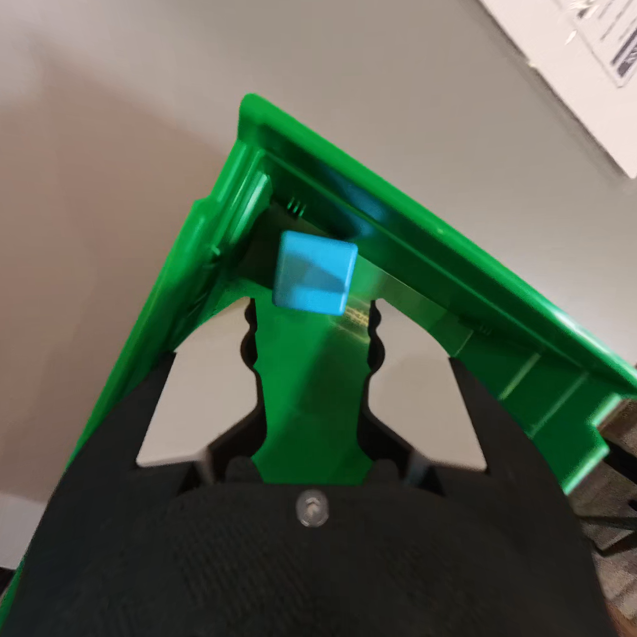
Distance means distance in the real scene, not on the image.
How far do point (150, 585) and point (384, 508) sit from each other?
0.128ft

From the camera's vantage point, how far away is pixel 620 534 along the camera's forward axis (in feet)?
5.011

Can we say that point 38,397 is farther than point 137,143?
Yes

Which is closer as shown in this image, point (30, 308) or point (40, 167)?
point (40, 167)

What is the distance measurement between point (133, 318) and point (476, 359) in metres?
0.248

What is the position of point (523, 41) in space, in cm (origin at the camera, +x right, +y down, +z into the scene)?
(12.4, -16.8, 16.8)

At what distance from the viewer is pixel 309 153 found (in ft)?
0.269

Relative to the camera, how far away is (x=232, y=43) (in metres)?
0.149

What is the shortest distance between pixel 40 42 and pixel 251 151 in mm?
152

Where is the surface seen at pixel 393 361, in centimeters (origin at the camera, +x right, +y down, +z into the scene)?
(2.4, 1.4, 9.1)

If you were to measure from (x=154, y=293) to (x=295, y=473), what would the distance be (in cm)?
21.6

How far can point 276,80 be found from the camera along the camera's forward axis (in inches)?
6.17

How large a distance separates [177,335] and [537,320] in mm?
158

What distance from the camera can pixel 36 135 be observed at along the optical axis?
14.8cm

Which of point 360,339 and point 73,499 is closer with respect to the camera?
point 73,499

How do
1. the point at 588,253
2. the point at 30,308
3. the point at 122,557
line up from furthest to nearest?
the point at 588,253
the point at 30,308
the point at 122,557

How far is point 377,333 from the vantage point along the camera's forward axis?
0.104 metres

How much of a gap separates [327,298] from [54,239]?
168mm

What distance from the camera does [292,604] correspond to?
1.59 inches

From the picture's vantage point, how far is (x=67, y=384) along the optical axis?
19.2 cm

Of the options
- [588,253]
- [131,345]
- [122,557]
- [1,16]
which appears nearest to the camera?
[122,557]

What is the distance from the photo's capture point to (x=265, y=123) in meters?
0.076

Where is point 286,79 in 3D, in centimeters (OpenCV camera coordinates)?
(-1.8, -13.7, 15.7)
